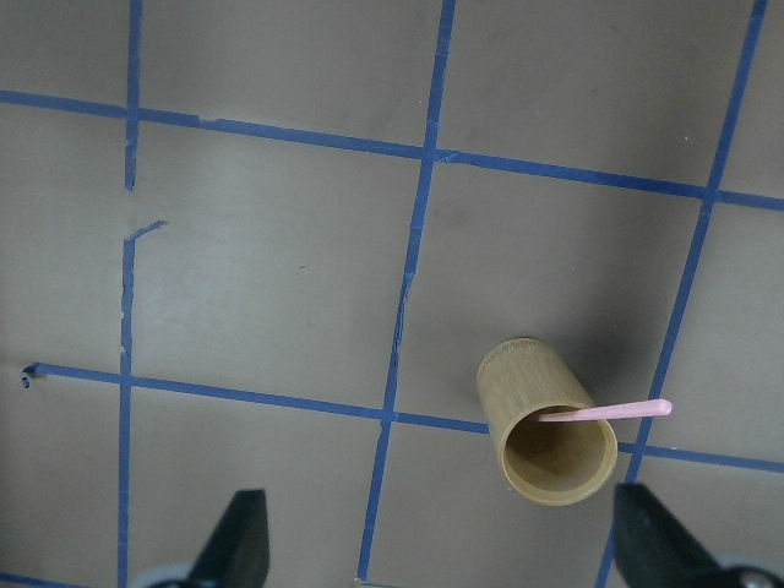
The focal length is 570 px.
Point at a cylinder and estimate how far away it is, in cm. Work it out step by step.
Position in the image: (556, 464)
Opposite edges: (488, 354), (589, 496)
Size in the image = √((589 − 488)² + (496 − 354)²) = 174 px
Physical size ≈ 14.4 cm
Distance from the camera = focal length × physical size ÷ size in the image = 570 × 14.4 ÷ 174 = 47.2 cm
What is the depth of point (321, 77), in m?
0.456
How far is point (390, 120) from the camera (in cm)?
46.4
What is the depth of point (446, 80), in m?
0.455
